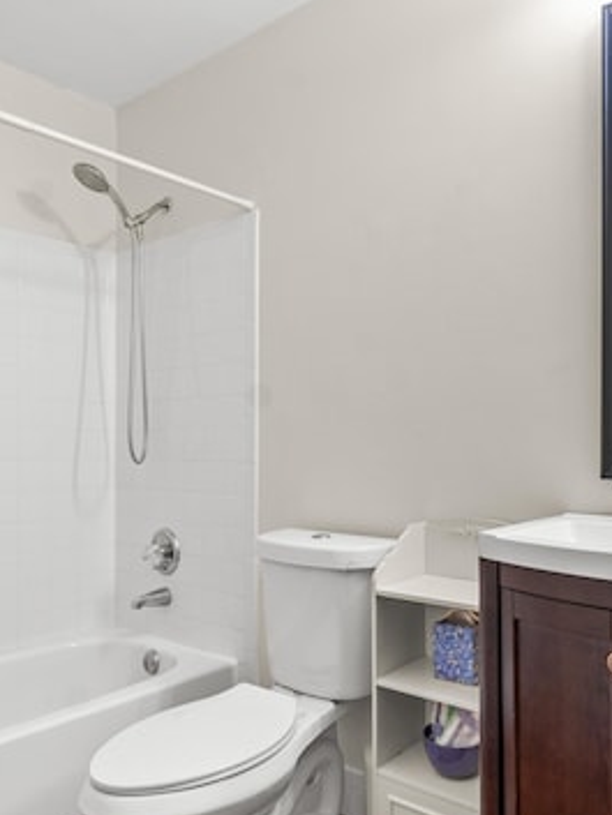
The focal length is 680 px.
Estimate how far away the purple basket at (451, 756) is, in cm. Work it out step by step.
Opposite edges: (424, 745), (478, 770)
Real size ≈ 13.6 cm
Apparent size = sqrt((478 - 424)^2 + (770 - 745)^2) = 60 px
Depth = focal length * real size / apparent size = 680 * 13.6 / 60 = 154.1 cm
